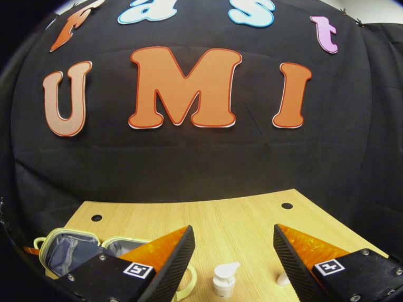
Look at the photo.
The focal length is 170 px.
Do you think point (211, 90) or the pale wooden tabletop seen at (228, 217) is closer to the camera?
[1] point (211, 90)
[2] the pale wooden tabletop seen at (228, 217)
1
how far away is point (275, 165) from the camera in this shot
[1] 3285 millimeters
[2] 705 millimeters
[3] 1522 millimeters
2
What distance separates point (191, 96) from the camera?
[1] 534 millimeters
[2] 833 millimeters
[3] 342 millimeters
1
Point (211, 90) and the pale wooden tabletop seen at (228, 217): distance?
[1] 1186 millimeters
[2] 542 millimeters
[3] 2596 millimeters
2
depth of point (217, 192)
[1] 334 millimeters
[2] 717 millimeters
2
